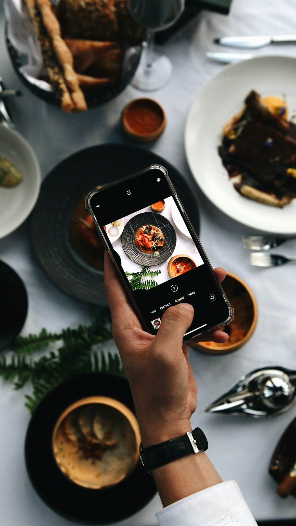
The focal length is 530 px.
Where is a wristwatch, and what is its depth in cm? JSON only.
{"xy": [172, 449], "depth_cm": 50.9}
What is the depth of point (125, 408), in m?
0.628
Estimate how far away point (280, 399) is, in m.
0.675
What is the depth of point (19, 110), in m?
0.732
